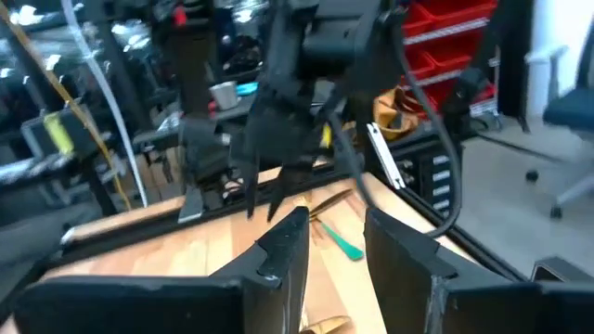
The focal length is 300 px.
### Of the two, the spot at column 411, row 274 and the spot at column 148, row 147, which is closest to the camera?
spot at column 411, row 274

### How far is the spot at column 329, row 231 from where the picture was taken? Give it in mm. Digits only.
528

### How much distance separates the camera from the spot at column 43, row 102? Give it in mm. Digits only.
2769

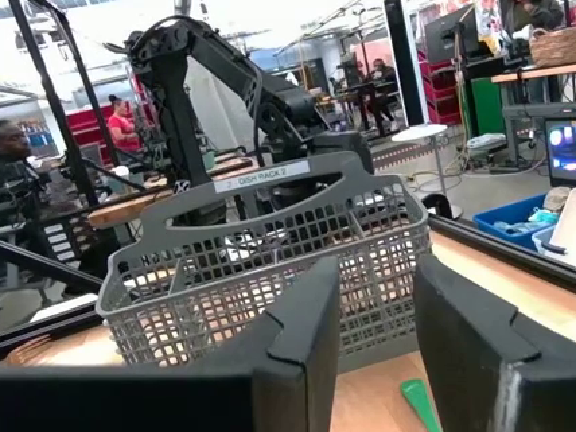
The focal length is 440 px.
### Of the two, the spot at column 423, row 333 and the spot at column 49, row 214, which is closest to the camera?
spot at column 423, row 333

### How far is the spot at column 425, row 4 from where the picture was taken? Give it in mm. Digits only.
4593

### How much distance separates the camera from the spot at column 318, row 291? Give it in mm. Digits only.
82

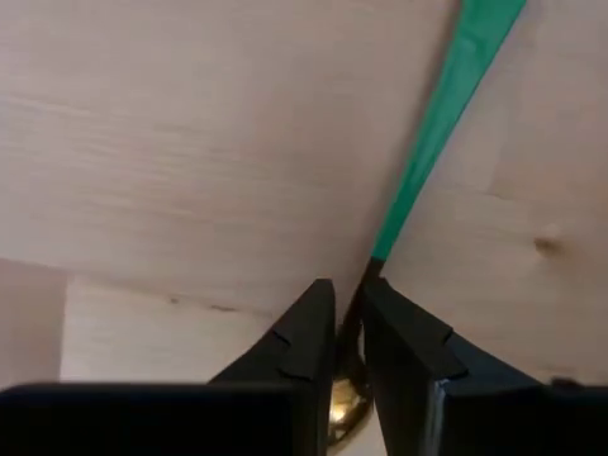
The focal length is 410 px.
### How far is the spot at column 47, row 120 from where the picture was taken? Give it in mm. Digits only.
111

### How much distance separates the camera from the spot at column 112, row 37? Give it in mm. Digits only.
105

